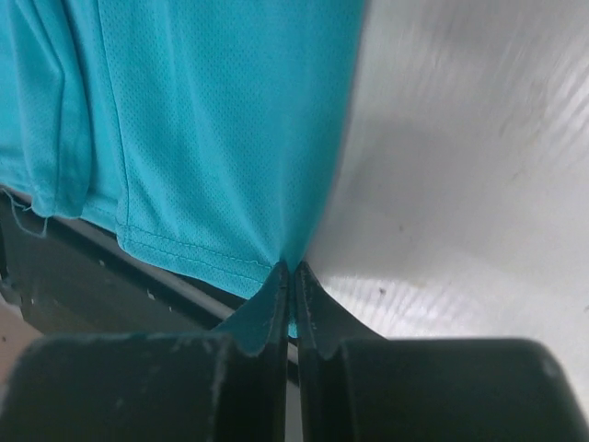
Need depth of the cloth near 202,129 from the camera. (in cm) Round it. Format: JSON
Answer: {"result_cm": 13}
What depth would a depth sensor at the camera report for the spot at 511,143? (in cm) Round it. Format: JSON
Answer: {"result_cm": 10}
What is the distance between the spot at 394,157 and the cloth near 202,129, measured point to point? (in cm) Round it. Format: JSON
Answer: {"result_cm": 7}
Farther one, the spot at 1,210 or the spot at 228,387? Format: JSON
Answer: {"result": "spot at 1,210"}
Determine whether the spot at 139,240 is positioned farther from the camera than the spot at 394,157. Format: JSON
Answer: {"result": true}
camera to the spot at 465,306 distance pls
(in cm) Round it. Format: JSON
Answer: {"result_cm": 13}
For this image, determine the depth of the spot at 351,146. (in cm) Round it. Format: JSON
Answer: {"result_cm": 12}
